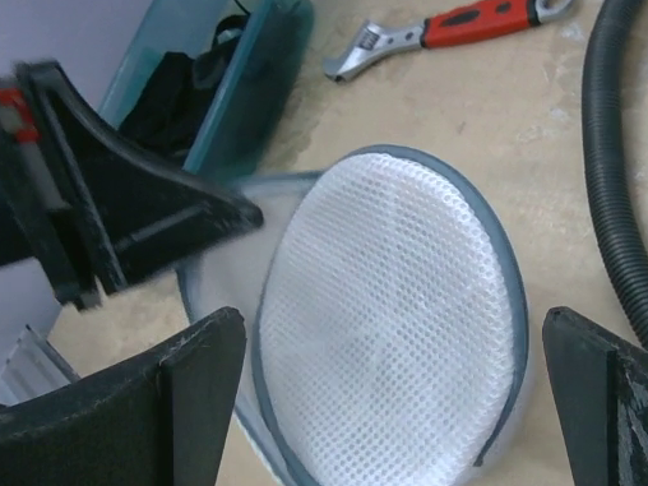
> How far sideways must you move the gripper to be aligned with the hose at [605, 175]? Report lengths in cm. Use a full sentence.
The side offset from the fingertips to the hose at [605, 175] works out to 12.7 cm right.
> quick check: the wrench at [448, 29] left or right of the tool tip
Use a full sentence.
In this image, the wrench at [448, 29] sits on the gripper's right.
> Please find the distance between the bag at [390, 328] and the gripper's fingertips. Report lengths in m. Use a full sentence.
The gap from the gripper tips to the bag at [390, 328] is around 0.093 m.
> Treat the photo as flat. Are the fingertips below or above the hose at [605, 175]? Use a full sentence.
The fingertips appear below the hose at [605, 175] in the photo.
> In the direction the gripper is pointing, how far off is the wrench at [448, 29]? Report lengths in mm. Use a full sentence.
For the fingertips to be even with the wrench at [448, 29], the arm must advance 364 mm.
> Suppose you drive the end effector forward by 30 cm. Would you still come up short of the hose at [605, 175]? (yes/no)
no
